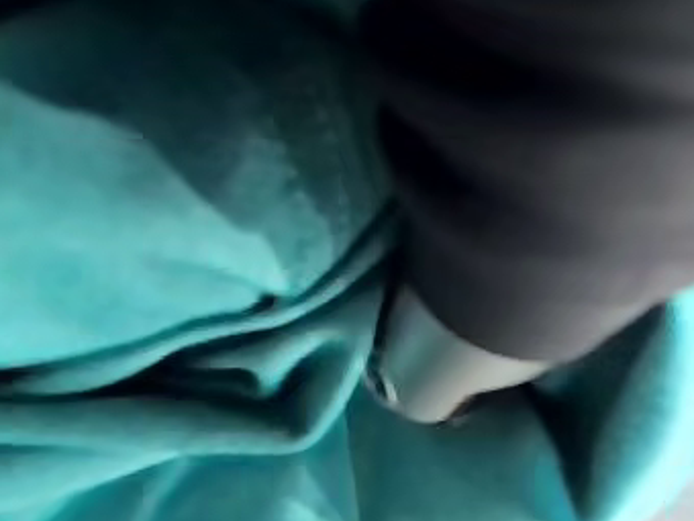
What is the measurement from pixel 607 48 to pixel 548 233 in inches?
0.76

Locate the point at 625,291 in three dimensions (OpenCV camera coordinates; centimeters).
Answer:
(3.0, 0.3, 6.9)

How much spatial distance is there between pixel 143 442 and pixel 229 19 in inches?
2.24

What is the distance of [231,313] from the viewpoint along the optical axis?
7.8 centimetres

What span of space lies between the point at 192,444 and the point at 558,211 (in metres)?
0.058

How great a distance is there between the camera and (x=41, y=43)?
6.7cm

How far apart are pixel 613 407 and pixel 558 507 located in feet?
0.058

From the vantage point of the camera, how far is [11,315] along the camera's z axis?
7.3cm

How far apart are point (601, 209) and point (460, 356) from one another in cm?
2.7

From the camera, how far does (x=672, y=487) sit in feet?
0.289

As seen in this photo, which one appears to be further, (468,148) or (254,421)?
(254,421)

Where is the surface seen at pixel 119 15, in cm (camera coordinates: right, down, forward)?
(-2.7, -2.8, 6.9)

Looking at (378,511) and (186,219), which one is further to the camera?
(378,511)

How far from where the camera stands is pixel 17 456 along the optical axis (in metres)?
0.080

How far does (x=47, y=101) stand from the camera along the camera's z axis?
0.214 feet

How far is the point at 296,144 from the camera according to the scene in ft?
0.247

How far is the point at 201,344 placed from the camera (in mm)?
82

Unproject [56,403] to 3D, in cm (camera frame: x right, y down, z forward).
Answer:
(-3.9, 1.9, 7.9)

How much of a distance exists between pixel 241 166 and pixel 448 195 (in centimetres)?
2.5

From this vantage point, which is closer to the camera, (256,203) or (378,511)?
(256,203)

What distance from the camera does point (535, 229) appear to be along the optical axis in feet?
0.212
